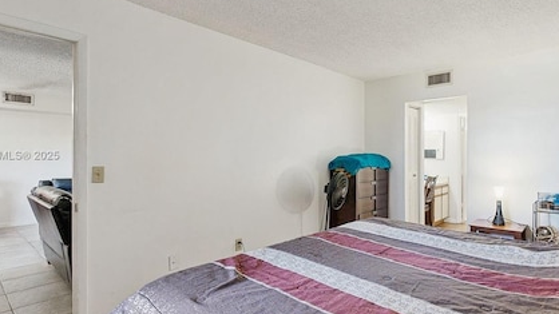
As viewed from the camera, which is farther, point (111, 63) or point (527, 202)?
point (527, 202)

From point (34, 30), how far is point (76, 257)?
1.47 metres

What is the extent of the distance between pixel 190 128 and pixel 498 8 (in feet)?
8.61

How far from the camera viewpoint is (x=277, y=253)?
173cm

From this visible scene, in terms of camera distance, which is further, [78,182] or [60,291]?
[60,291]

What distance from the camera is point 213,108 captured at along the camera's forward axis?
10.0ft

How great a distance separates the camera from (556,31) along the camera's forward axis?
2608mm

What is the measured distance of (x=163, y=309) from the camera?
121cm

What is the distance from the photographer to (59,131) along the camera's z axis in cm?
677

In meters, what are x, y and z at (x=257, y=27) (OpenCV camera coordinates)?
(-0.17, -1.14, 2.90)

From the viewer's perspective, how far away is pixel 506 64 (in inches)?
133

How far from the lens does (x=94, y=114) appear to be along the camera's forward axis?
7.82 feet

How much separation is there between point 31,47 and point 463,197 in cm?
647

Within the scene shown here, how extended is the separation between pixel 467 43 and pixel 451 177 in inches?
135

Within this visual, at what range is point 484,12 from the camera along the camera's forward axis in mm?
2351

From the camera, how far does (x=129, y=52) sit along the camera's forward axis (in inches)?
101

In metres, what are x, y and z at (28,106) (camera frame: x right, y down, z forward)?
(-4.32, -0.89, 6.25)

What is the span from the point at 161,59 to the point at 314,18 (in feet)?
4.19

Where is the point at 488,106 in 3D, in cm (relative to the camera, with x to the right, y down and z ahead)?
(242, -58, 350)

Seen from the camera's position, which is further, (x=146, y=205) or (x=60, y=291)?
(x=60, y=291)

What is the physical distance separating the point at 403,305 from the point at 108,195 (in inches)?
83.7

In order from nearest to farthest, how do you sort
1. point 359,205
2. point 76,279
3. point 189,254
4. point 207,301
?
point 207,301, point 76,279, point 189,254, point 359,205

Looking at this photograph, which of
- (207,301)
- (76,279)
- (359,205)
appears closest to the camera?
(207,301)
